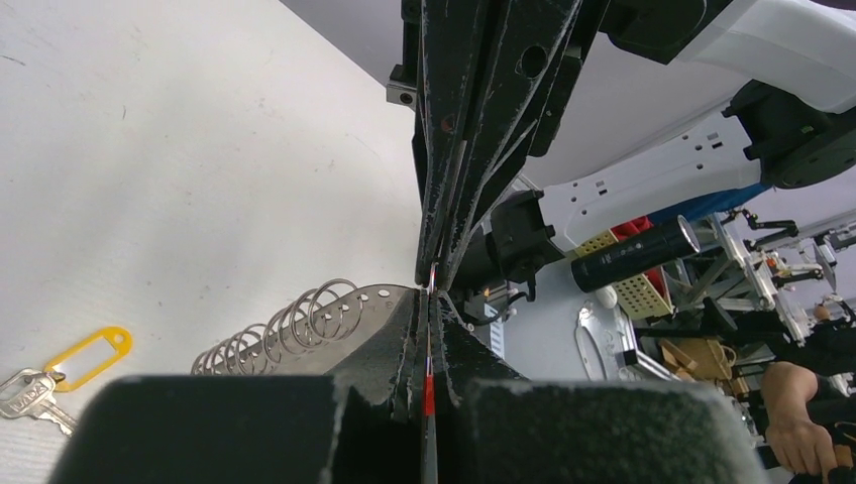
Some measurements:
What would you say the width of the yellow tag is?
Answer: About 2 cm
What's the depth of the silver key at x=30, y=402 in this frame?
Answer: About 24 cm
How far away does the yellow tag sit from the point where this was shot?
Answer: About 27 cm
